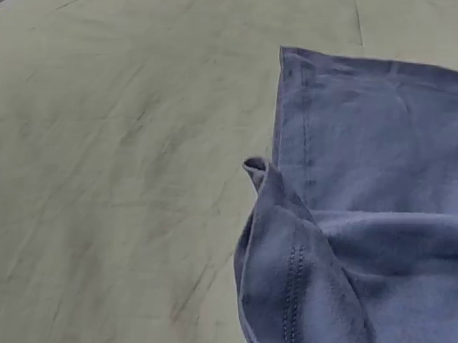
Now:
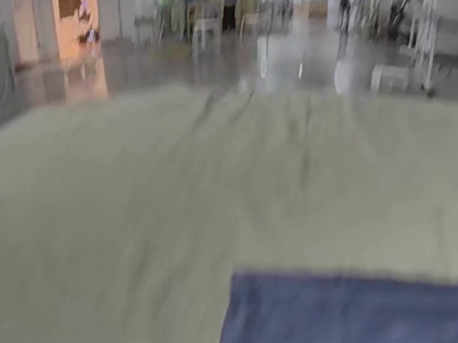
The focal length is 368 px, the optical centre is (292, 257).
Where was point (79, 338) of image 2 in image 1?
[47, 214]
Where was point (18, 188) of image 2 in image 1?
[3, 53]
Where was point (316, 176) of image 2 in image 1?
[371, 31]
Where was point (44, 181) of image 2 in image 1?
[34, 42]
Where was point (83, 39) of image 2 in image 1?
out of view
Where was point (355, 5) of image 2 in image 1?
out of view
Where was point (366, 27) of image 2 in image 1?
out of view
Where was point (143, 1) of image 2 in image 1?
out of view
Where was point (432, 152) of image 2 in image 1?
out of view
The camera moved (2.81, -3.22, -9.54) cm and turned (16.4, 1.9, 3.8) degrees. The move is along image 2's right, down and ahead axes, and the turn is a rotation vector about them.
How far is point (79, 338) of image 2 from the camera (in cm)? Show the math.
Match in image 1: (47, 214)
Lens distortion: too large to triangulate
Estimated depth ~ 28.7 cm
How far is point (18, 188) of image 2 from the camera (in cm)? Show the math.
Match in image 1: (3, 53)
Lens distortion: too large to triangulate
Estimated depth ~ 50.4 cm
